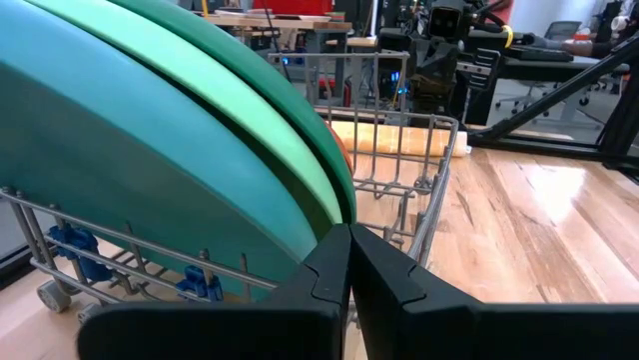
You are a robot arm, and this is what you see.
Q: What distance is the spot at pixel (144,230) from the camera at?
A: 0.213 m or so.
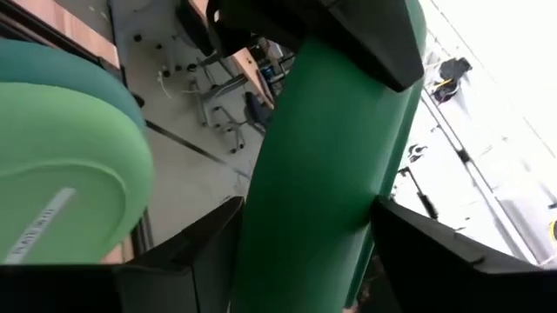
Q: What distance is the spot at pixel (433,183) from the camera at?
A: 3.656 m or so.
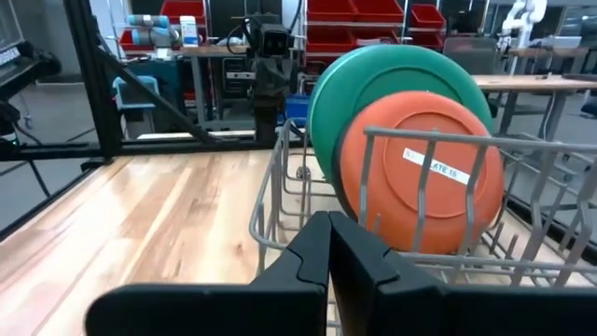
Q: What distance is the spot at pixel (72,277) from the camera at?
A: 0.332 m or so.
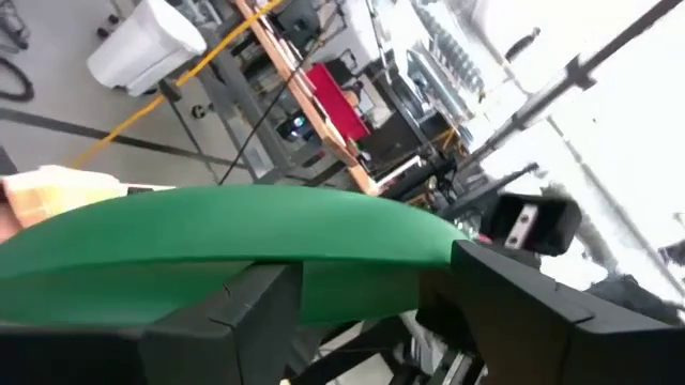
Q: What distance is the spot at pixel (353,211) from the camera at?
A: 0.102 m or so.
